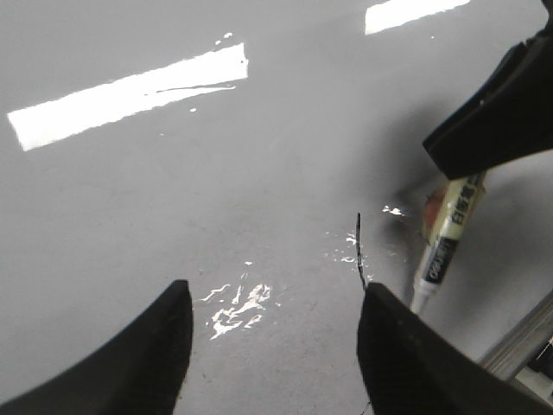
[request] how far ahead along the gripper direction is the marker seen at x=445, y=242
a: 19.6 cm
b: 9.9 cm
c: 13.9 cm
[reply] b
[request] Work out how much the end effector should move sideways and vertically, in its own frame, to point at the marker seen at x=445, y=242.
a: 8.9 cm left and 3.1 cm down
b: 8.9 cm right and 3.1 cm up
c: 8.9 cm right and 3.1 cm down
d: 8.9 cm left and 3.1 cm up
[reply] c
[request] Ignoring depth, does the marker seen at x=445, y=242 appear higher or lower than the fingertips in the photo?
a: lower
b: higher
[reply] b
